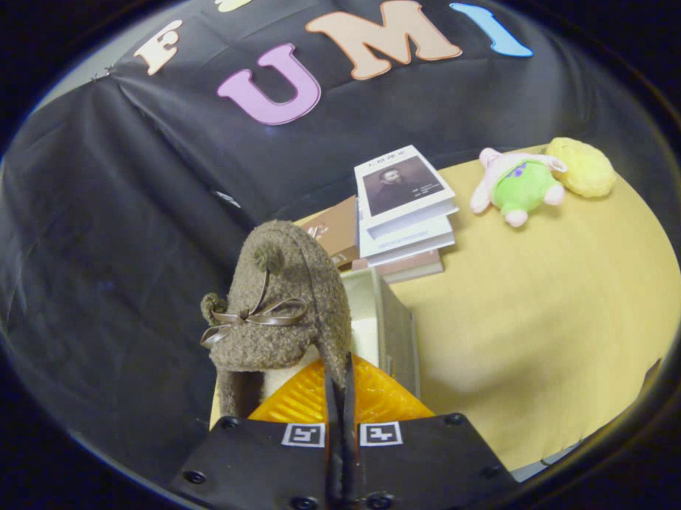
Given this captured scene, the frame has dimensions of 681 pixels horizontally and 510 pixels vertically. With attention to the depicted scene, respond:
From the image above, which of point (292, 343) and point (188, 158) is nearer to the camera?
point (292, 343)

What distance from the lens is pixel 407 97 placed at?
558 mm

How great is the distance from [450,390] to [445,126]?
31.37 inches

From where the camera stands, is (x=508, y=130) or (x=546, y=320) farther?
(x=508, y=130)

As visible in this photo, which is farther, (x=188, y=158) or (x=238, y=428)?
(x=188, y=158)

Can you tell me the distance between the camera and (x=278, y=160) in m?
0.800

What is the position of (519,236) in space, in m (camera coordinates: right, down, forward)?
(0.335, -0.044, 0.366)

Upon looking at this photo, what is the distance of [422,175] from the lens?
440 mm

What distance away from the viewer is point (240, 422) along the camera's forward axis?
62mm

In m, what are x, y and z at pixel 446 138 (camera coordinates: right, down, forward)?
(0.344, -0.441, 0.654)

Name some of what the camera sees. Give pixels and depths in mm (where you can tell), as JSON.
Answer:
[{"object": "yellow table", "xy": [551, 321]}, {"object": "storage box", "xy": [394, 325]}, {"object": "yellow plush", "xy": [581, 167]}, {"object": "brown woolly shoe", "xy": [280, 301], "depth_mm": 131}]

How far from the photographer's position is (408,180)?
17.73 inches

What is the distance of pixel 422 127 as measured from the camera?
0.639 metres

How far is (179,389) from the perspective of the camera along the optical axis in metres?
0.491

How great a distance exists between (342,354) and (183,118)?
1.013 meters

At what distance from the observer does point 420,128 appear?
647 mm

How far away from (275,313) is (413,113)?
0.766 m

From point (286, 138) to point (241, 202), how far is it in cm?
36.0
